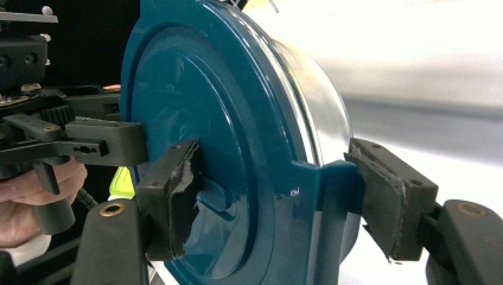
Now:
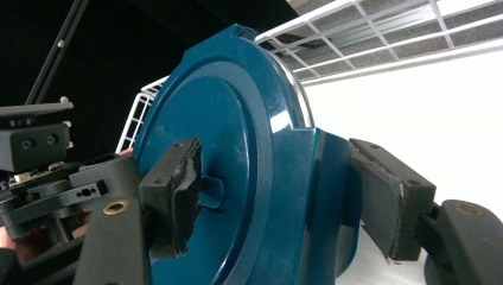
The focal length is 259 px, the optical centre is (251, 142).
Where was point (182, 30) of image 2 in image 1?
out of view
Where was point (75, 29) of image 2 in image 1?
out of view
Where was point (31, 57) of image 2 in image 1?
out of view
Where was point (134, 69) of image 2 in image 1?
out of view
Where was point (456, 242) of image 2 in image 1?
on the gripper
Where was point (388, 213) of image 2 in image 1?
on the gripper
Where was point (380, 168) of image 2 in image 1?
on the gripper
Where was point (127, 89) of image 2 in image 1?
out of view
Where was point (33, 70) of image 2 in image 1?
out of view
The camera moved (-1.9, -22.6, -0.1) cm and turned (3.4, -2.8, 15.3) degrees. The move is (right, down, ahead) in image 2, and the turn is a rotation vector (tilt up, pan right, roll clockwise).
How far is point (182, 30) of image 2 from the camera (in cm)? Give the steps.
Same point in image 1: out of view, so can't triangulate
Estimated depth ≈ 127.5 cm
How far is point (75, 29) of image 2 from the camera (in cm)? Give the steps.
Same point in image 1: out of view, so can't triangulate
Estimated depth ≈ 91.8 cm
